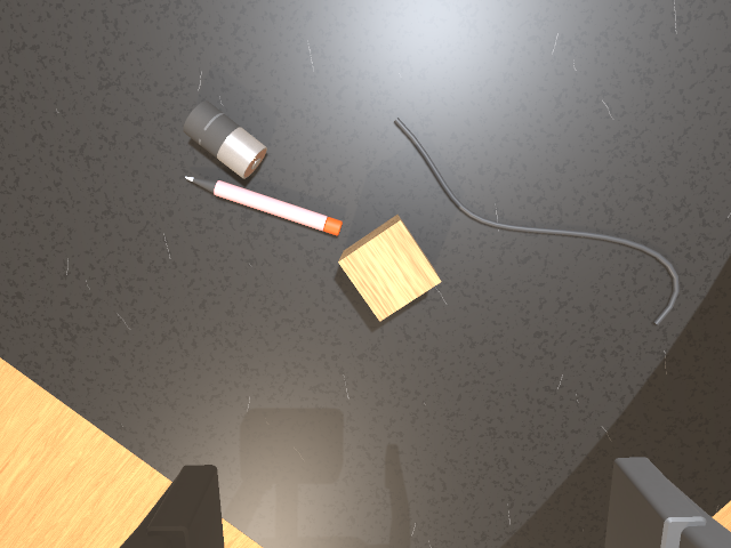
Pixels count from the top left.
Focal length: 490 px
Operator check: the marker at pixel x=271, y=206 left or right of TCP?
Left for the marker at pixel x=271, y=206.
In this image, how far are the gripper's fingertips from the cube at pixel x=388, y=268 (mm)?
That's about 290 millimeters.
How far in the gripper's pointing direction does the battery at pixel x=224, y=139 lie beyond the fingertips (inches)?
Still 12.7 inches.
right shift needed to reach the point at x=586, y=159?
yes
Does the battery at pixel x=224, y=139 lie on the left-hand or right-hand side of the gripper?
It's left for the battery at pixel x=224, y=139.
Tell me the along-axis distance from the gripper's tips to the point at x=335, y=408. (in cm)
That'd be 34.6 centimeters.
